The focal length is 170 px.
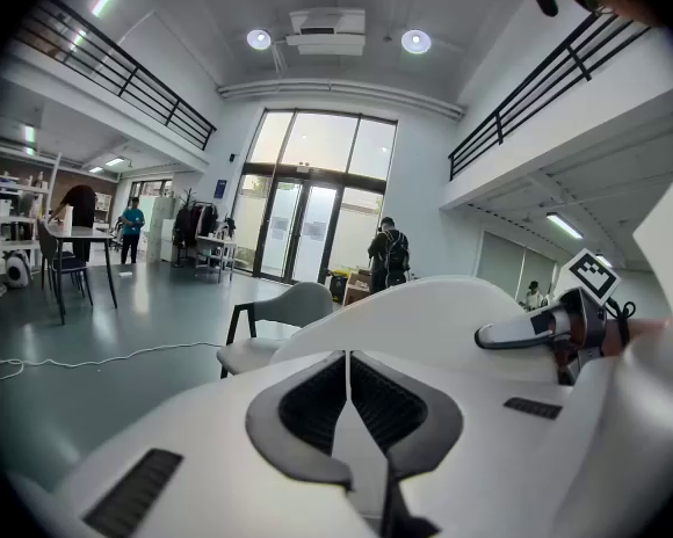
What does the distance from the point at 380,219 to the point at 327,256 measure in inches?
53.53

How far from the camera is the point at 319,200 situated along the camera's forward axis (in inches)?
147.93

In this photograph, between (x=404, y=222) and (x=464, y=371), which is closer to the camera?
(x=464, y=371)

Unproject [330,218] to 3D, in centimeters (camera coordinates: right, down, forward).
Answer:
(-14.4, -110.2, 373.3)

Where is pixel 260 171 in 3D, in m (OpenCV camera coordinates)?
(-1.876, -2.385, 3.789)

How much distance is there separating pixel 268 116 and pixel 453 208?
5.259 meters

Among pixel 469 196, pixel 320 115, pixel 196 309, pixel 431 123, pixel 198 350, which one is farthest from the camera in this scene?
pixel 320 115

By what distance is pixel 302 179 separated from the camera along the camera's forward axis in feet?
12.206

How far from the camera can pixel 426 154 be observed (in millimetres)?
3147

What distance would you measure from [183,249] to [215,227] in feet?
2.898

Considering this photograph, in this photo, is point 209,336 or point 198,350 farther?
point 209,336

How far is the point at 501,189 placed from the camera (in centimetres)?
193.8

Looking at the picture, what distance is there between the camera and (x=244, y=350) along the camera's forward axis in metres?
0.726

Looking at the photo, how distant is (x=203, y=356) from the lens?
3.609 ft

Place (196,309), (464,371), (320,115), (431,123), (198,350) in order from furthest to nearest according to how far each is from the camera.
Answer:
1. (320,115)
2. (431,123)
3. (196,309)
4. (198,350)
5. (464,371)

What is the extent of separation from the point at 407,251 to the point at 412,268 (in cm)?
119.6

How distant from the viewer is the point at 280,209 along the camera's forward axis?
382.5 cm

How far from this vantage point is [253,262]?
3.901 metres

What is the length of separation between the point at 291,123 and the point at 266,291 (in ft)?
13.730

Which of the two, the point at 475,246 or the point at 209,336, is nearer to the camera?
the point at 209,336

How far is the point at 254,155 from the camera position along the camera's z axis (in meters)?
3.846

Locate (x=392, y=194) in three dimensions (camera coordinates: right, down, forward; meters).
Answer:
(1.139, -1.536, 3.306)

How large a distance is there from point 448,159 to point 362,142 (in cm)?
200.4
